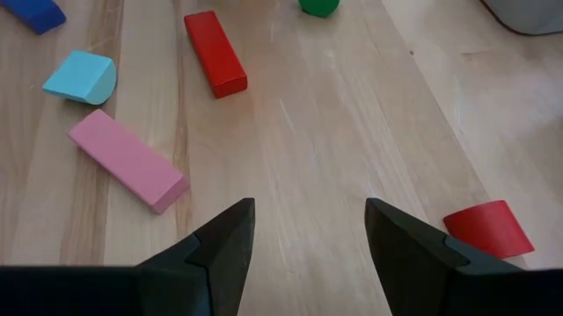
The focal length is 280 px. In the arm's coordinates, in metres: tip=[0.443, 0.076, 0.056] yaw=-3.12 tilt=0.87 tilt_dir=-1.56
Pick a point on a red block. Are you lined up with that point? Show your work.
Red block: at (220, 61)
Where the gripper would land if it went straight down: (300, 243)
Offset right in the image ≈ -0.054 m
Offset up in the image ≈ 0.120 m
Image right, in the arm's axes = (cos(yaw), sin(yaw)) = (cos(-3.12), sin(-3.12)) = (-1.000, -0.022)
Image up, in the arm's axes = (-sin(yaw), cos(yaw)) = (0.022, -1.000)
Move = offset right · image right + offset up · image up = -0.054 · (-1.000, -0.022) + 0.120 · (0.022, -1.000) = (0.057, -0.119) m
Target = tip + move = (0.443, 0.076) + (0.057, -0.119) = (0.500, -0.043) m
Distance to move = √(0.057² + (-0.119)²) = 0.132 m
Lined up (within 0.02 m)? 0.132 ≥ 0.02, so no
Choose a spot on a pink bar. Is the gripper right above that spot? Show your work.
Pink bar: at (142, 169)
Where the gripper would land if it went straight down: (300, 243)
Offset right in the image ≈ -0.088 m
Offset up in the image ≈ 0.035 m
Image right, in the arm's axes = (cos(yaw), sin(yaw)) = (cos(-3.12), sin(-3.12)) = (-1.000, -0.022)
Image up, in the arm's axes = (-sin(yaw), cos(yaw)) = (0.022, -1.000)
Move = offset right · image right + offset up · image up = -0.088 · (-1.000, -0.022) + 0.035 · (0.022, -1.000) = (0.089, -0.033) m
Target = tip + move = (0.443, 0.076) + (0.089, -0.033) = (0.532, 0.043) m
Distance to move = √(0.089² + (-0.033)²) = 0.095 m
Lined up (within 0.02 m)? 0.095 ≥ 0.02, so no
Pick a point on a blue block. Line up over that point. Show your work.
Blue block: at (41, 18)
Where the gripper would land if it went straight down: (300, 243)
Offset right in the image ≈ -0.193 m
Offset up in the image ≈ 0.160 m
Image right, in the arm's axes = (cos(yaw), sin(yaw)) = (cos(-3.12), sin(-3.12)) = (-1.000, -0.022)
Image up, in the arm's axes = (-sin(yaw), cos(yaw)) = (0.022, -1.000)
Move = offset right · image right + offset up · image up = -0.193 · (-1.000, -0.022) + 0.160 · (0.022, -1.000) = (0.197, -0.156) m
Target = tip + move = (0.443, 0.076) + (0.197, -0.156) = (0.640, -0.080) m
Distance to move = √(0.197² + (-0.156)²) = 0.251 m
Lined up before moving (within 0.02 m)? 0.251 ≥ 0.02, so no
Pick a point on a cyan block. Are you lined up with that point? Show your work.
Cyan block: at (83, 80)
Where the gripper would land if it went straight down: (300, 243)
Offset right in the image ≈ -0.137 m
Offset up in the image ≈ 0.094 m
Image right, in the arm's axes = (cos(yaw), sin(yaw)) = (cos(-3.12), sin(-3.12)) = (-1.000, -0.022)
Image up, in the arm's axes = (-sin(yaw), cos(yaw)) = (0.022, -1.000)
Move = offset right · image right + offset up · image up = -0.137 · (-1.000, -0.022) + 0.094 · (0.022, -1.000) = (0.139, -0.091) m
Target = tip + move = (0.443, 0.076) + (0.139, -0.091) = (0.582, -0.015) m
Distance to move = √(0.139² + (-0.091)²) = 0.166 m
Lined up (within 0.02 m)? 0.166 ≥ 0.02, so no
